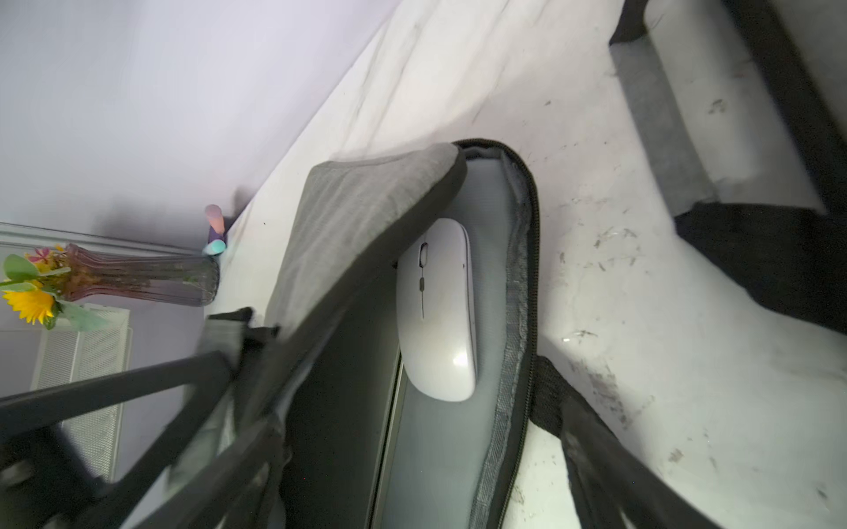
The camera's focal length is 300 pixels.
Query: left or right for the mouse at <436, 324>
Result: right
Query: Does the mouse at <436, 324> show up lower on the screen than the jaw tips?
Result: No.
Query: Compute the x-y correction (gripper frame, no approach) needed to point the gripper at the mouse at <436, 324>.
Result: 10 millimetres to the right, 31 millimetres down.
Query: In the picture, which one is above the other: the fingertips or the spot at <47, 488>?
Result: The fingertips.
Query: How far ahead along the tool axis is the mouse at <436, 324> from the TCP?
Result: About 92 millimetres.
